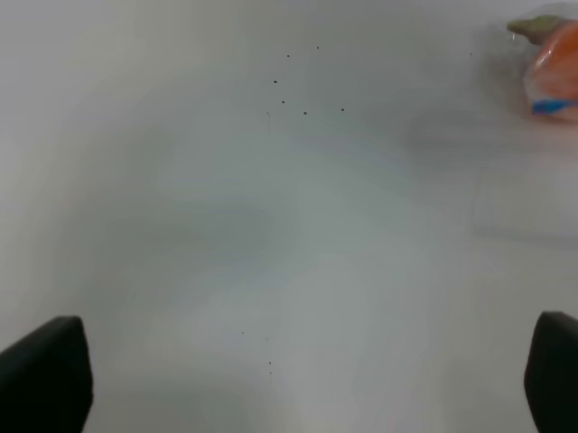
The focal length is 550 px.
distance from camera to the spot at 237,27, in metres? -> ~0.540 metres.
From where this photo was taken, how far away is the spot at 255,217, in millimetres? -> ~421 millimetres.
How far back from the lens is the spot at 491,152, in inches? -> ~17.8 inches.
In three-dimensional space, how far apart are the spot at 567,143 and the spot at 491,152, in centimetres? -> ~6.4 centimetres.
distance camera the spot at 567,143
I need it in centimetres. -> ~45.6 centimetres.
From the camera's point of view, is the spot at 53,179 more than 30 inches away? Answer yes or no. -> No.
